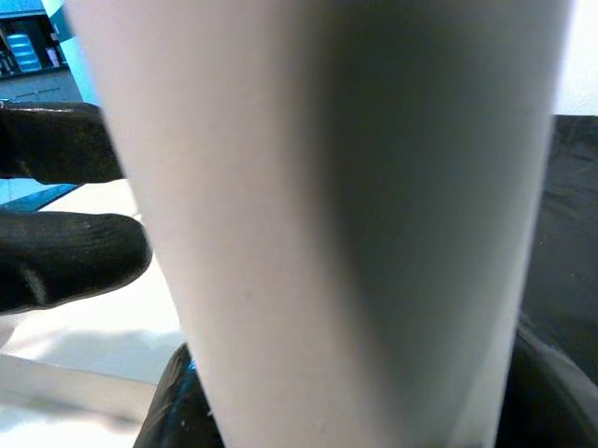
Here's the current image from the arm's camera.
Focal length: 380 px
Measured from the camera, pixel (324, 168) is 1.9 inches away.
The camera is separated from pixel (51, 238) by 3.4 inches.
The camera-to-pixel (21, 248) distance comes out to 3.4 inches.
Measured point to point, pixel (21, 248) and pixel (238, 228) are 2.6 inches apart.
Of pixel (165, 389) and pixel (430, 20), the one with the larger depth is pixel (165, 389).
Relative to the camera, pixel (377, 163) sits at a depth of 1.9 inches.
